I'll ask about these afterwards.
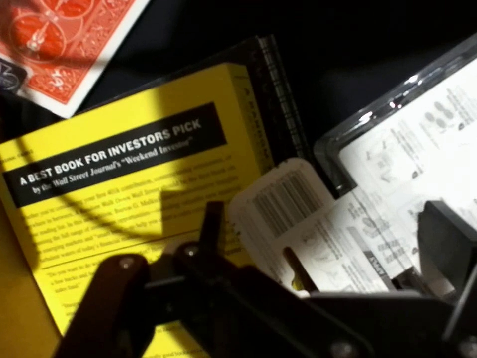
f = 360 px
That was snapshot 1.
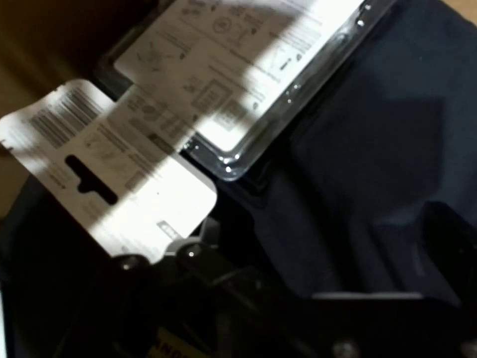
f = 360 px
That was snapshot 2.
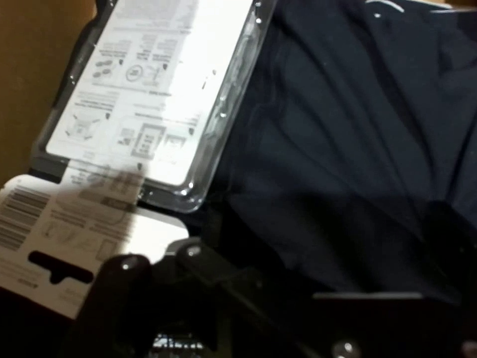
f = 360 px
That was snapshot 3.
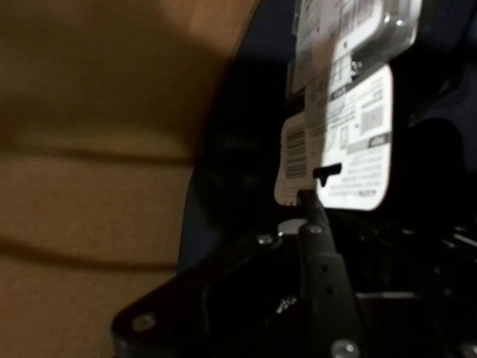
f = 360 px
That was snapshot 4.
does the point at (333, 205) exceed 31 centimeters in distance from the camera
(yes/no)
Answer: No.
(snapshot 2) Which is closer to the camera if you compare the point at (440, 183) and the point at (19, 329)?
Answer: point at (440, 183)
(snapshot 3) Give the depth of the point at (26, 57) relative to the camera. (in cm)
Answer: 21
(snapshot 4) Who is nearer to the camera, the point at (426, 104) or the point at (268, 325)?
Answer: point at (268, 325)
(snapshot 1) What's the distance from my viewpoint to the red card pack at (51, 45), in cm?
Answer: 20
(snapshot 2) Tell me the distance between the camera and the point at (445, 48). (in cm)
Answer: 18
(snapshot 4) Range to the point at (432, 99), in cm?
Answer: 16
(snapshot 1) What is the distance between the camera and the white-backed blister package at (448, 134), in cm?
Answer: 16
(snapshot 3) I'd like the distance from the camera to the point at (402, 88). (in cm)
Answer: 17
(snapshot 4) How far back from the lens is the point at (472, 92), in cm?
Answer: 15
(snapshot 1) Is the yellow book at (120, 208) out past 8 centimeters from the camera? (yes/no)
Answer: Yes.
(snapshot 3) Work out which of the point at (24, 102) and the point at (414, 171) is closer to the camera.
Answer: point at (414, 171)
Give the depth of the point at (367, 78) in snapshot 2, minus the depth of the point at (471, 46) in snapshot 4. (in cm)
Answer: 3
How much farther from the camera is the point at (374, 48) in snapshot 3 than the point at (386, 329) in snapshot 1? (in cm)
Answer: 10
